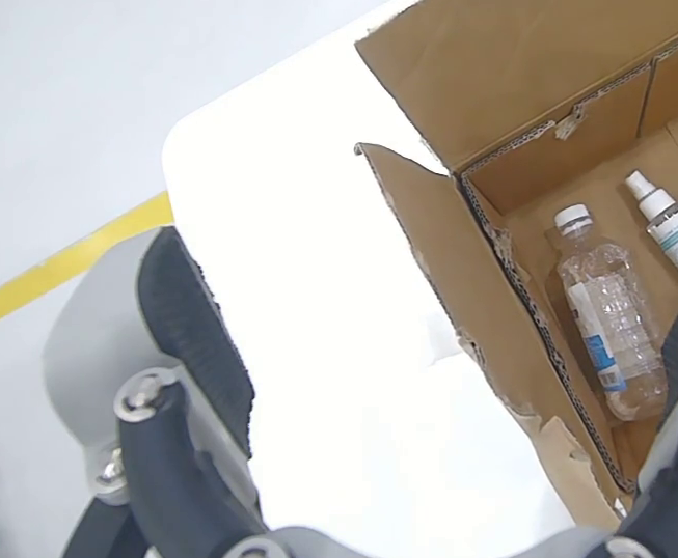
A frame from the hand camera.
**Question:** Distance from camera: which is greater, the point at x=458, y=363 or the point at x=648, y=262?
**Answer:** point at x=458, y=363

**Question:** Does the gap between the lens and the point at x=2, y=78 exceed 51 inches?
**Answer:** yes

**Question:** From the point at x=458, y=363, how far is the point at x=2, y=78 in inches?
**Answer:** 81.1

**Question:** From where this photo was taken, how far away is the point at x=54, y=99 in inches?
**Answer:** 68.8

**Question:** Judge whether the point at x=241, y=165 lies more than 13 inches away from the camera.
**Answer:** yes

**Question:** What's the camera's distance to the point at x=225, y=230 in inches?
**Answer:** 24.5

